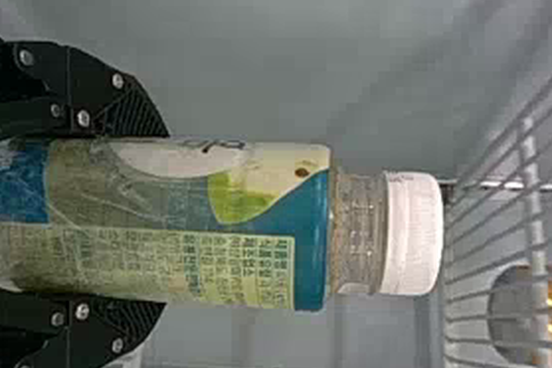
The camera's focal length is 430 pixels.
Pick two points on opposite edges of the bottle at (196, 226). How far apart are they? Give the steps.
Actual size ≈ 5.0 cm
Endpoints: (192, 299), (201, 141)
Size in the image = √((201 − 192)² + (299 − 141)²) = 158 px
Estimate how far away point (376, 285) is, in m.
0.128
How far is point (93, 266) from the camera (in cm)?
12.4
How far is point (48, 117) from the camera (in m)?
0.119
